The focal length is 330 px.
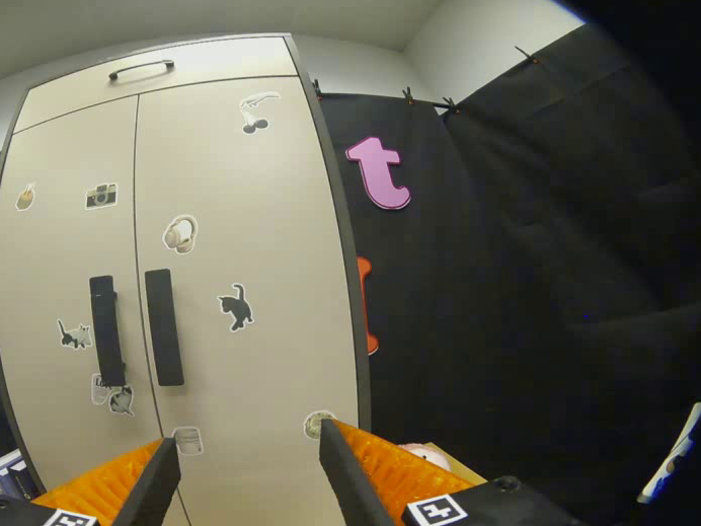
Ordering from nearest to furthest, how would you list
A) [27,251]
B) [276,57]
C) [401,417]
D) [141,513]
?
[141,513], [27,251], [276,57], [401,417]

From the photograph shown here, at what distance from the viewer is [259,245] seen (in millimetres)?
378

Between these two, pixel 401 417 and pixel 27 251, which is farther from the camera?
pixel 401 417

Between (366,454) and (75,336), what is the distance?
15.77 inches

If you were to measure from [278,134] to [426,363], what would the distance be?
2.673ft

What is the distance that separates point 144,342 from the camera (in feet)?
1.062

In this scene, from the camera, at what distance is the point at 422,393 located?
0.916 m

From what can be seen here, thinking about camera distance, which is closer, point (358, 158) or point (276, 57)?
point (276, 57)

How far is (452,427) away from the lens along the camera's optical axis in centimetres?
91.9

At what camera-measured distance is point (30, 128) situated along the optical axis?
0.302 m

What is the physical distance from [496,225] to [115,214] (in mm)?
1069

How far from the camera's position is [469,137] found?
42.90 inches

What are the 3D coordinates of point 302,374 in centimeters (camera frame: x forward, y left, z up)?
(37.0, 5.3, -15.3)

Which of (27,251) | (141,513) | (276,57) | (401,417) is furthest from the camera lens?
(401,417)

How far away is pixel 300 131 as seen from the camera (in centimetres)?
42.1

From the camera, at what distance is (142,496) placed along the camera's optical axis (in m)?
0.063

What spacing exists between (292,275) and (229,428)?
0.235 metres

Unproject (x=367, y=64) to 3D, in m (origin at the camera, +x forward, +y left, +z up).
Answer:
(1.212, -0.167, 1.002)

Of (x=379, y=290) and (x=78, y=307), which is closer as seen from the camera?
(x=78, y=307)

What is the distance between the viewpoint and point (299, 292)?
1.251 ft

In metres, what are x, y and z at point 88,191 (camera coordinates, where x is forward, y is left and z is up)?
(0.325, 0.340, 0.127)

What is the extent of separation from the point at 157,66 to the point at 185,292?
0.452m

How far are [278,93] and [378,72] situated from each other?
102.6 cm
